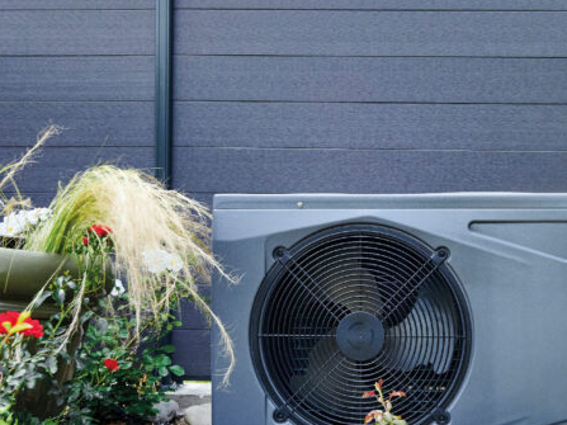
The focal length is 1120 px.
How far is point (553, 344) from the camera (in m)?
2.300
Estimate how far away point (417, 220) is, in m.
2.299
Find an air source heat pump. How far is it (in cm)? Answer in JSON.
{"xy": [445, 330], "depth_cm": 234.3}
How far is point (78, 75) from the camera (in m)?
3.355
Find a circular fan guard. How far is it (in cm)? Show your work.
Location: (358, 331)
Opposite edges: (256, 369), (462, 293)
Apparent span = √((462 - 256)² + (369 - 293)²) = 220 px
True span ≈ 46.0 cm
Distance from the camera = focal length · true span / apparent span = 1120 · 46.0 / 220 = 234.2 cm
